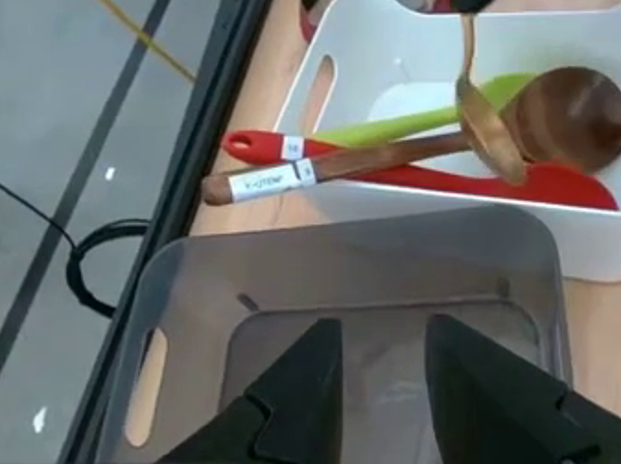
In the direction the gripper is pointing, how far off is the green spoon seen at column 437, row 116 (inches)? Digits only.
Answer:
8.8
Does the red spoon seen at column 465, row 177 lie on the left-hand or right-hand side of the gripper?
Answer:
right
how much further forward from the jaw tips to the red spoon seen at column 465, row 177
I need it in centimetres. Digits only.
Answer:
18.2
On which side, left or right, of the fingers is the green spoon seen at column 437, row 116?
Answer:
right
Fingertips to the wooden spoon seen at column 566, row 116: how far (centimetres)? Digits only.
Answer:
25.1
